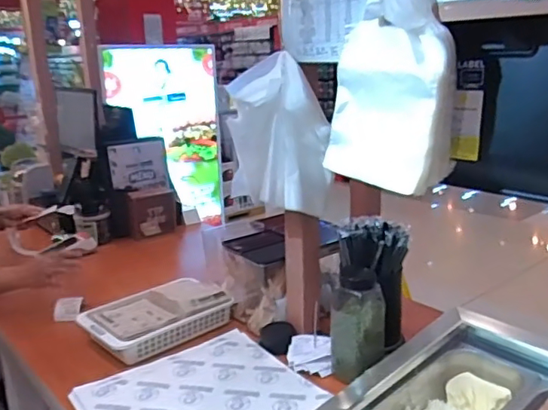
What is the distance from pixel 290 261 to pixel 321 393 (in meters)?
0.28

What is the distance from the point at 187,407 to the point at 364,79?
622mm

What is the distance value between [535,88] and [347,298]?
0.53 m

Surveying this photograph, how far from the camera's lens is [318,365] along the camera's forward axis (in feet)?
3.48

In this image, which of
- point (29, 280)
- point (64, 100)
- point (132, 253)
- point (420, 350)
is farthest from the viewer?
point (64, 100)

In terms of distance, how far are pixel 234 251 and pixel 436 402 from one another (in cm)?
50.6

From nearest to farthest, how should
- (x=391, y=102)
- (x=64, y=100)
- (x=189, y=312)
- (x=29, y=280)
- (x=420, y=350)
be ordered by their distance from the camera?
(x=391, y=102) → (x=420, y=350) → (x=189, y=312) → (x=29, y=280) → (x=64, y=100)

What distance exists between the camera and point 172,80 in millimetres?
2827

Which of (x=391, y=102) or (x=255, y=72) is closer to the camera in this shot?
(x=391, y=102)

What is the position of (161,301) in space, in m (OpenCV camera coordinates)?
(-0.251, 0.215, 1.238)

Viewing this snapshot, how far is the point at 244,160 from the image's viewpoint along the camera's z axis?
1.07m

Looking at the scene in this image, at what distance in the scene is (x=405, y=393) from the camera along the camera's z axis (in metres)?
1.01

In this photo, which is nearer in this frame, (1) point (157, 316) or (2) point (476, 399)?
(2) point (476, 399)

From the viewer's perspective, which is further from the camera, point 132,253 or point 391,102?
point 132,253

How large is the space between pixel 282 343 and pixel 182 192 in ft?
6.29

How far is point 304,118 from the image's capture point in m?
0.97

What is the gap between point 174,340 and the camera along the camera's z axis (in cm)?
114.2

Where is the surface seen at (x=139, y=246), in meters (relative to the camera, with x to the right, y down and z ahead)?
(-0.451, 0.140, 1.851)

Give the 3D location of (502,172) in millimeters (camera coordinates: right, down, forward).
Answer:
(330, -46, 801)

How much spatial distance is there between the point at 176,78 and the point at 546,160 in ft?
7.61

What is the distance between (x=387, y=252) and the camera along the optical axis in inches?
42.91

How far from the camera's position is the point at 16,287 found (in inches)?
53.53

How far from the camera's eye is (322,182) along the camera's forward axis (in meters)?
1.05
